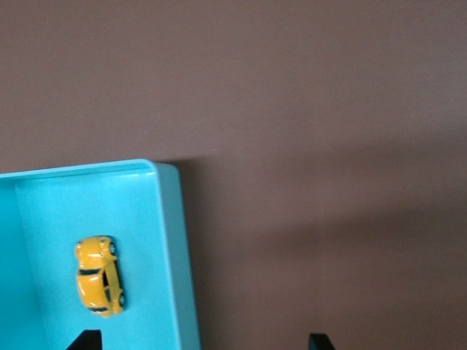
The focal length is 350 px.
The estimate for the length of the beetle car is 0.102 metres.
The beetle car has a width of 0.050 metres.
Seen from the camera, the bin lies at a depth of 0.338 metres.
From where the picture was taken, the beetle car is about 0.421 metres away.
